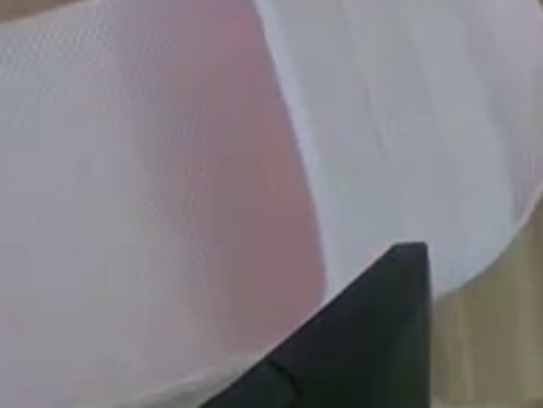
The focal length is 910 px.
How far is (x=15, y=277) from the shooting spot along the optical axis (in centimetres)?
19.2

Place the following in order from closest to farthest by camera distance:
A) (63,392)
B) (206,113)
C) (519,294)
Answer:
(63,392), (206,113), (519,294)

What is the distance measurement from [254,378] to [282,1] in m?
0.126

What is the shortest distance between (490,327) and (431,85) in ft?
0.286

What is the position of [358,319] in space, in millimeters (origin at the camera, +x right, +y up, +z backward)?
(8, -10, -84)

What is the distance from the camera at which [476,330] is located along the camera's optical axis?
0.264m

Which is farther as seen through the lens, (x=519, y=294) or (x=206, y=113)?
(x=519, y=294)

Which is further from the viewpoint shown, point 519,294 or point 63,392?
point 519,294

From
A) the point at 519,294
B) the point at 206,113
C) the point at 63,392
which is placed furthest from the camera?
the point at 519,294

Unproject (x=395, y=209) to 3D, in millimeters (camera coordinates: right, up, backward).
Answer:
(27, -1, -198)

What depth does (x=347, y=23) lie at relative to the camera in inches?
7.85

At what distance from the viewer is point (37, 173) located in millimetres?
199

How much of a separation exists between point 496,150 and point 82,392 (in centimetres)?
11.1

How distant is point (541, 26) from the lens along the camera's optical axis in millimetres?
267

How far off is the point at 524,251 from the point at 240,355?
11.5 cm

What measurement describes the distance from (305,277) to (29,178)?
63 mm

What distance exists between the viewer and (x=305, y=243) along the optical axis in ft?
0.711

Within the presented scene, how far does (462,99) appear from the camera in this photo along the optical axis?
8.73 inches

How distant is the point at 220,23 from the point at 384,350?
0.462 ft

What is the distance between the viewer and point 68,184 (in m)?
0.201

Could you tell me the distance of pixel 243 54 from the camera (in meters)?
0.212

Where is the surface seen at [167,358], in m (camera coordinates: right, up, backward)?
(-0.020, -0.032, -0.199)
